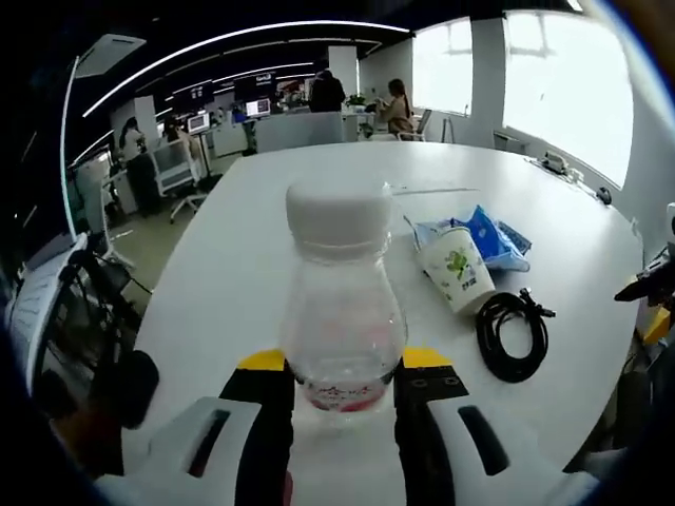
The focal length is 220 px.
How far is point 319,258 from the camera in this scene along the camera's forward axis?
2.37 inches

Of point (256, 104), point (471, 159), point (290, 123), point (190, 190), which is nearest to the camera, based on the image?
point (471, 159)

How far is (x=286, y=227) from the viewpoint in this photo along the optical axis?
0.376 m

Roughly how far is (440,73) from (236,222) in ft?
13.910

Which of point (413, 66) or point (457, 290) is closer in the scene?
point (457, 290)

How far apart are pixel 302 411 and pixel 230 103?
374.3 centimetres

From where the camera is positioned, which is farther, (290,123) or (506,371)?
(290,123)

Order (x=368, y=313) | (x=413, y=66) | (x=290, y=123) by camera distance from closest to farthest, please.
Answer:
1. (x=368, y=313)
2. (x=290, y=123)
3. (x=413, y=66)

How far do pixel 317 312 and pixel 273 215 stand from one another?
0.374 metres

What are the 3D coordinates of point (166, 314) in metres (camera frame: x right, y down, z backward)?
(-0.242, 0.087, -0.222)

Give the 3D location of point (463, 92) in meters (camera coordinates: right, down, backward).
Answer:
(1.861, -2.470, -2.430)

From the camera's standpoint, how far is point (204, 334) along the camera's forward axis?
206mm

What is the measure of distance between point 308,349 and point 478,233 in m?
0.328

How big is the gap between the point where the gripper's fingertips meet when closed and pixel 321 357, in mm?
50

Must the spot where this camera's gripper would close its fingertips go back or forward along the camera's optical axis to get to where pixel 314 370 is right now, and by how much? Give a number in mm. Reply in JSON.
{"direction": "back", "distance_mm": 47}

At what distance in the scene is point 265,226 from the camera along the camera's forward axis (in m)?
0.383

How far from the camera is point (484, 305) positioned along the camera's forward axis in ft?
0.696

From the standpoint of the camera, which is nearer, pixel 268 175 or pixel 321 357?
pixel 321 357

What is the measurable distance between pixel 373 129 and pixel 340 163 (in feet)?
9.005

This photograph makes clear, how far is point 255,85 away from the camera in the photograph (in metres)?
2.351

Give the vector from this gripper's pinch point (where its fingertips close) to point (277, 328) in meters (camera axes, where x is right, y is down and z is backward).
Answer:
(-0.068, 0.032, -0.096)

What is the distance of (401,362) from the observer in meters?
0.086

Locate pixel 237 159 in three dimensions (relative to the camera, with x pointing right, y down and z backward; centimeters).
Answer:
(-47.0, -40.5, -85.0)

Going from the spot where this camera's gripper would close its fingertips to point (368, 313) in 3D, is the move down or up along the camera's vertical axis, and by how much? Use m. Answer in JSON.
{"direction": "up", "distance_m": 0.030}

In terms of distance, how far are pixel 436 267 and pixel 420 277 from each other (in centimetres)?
5.0

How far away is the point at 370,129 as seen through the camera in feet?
9.830

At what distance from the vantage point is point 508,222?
378mm
